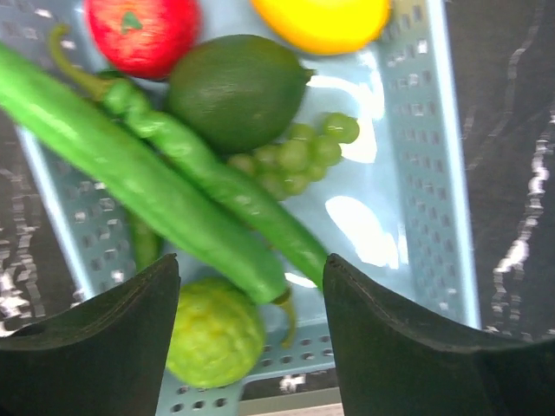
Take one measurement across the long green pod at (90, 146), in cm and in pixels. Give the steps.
True size ≈ 2.9 cm
Edge pixels: (76, 165), (111, 120)
Size in pixels = sqrt((111 - 76)^2 + (165 - 120)^2) = 57 px
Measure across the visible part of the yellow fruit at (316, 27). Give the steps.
True size ≈ 6.0 cm
Edge pixels: (271, 27), (382, 27)
Size in pixels = 382 - 271 = 111 px
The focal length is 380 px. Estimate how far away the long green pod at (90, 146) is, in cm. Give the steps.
Distance = focal length * true size / size in pixels = 380 * 2.9 / 57 = 19.3 cm
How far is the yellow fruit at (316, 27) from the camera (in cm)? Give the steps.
Distance = focal length * true size / size in pixels = 380 * 6.0 / 111 = 20.5 cm
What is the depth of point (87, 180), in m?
0.23
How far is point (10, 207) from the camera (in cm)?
29.6
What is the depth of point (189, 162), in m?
0.21
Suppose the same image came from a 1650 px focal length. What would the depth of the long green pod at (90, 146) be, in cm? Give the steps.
Distance = focal length * true size / size in pixels = 1650 * 2.9 / 57 = 83.9 cm
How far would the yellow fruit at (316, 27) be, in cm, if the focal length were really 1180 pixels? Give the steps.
Distance = focal length * true size / size in pixels = 1180 * 6.0 / 111 = 63.8 cm
